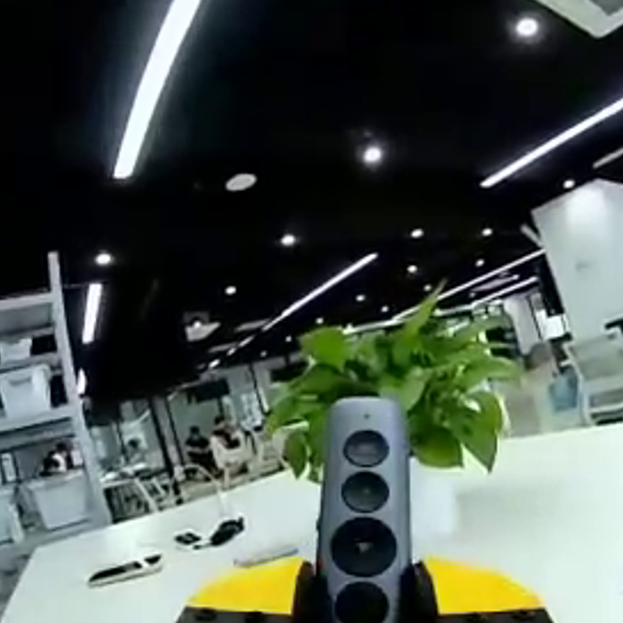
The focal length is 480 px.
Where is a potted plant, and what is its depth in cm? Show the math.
Position in the image: (434, 365)
Endpoints: (308, 357), (498, 442)
Apparent size = √((498 − 308)² + (442 − 357)²) = 208 px
Actual size ≈ 28.3 cm
Distance from the camera = focal length × actual size / apparent size = 480 × 28.3 / 208 = 65.3 cm
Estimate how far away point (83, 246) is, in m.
3.616
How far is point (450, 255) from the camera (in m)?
5.408
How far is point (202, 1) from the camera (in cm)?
149.9
